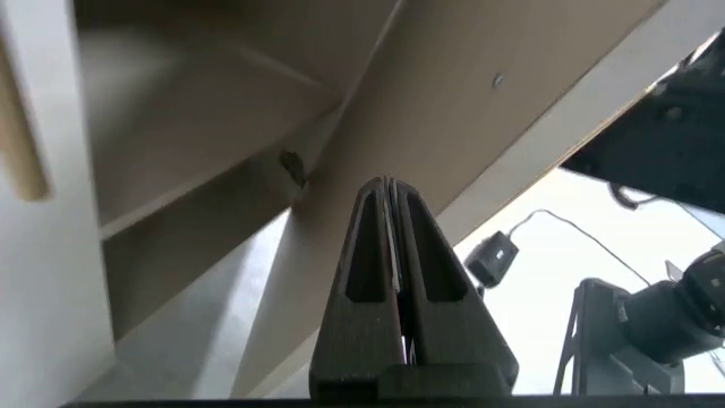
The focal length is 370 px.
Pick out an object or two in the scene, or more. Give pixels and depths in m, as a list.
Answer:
- cabinet shelf (194, 180): 0.381 m

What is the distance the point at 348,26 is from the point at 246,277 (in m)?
0.49

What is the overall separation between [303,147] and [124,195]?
14.60 inches

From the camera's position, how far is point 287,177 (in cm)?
73.1

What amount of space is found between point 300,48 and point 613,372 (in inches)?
23.44

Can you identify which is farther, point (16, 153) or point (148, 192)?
point (148, 192)

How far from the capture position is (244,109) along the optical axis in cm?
47.5

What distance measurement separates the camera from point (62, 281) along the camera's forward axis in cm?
26.4

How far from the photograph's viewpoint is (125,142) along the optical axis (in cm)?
37.2

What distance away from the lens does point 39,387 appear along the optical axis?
1.156 ft

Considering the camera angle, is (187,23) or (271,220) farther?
(271,220)

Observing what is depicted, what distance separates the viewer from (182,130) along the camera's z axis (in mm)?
412

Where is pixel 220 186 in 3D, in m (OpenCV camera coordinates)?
(-0.272, -0.042, 0.717)

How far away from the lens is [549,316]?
1105 millimetres

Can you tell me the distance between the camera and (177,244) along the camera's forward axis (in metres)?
0.62

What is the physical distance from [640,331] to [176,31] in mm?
721

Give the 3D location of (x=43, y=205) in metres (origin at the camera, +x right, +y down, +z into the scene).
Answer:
(-0.174, -0.001, 0.201)

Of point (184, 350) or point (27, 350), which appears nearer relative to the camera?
point (27, 350)
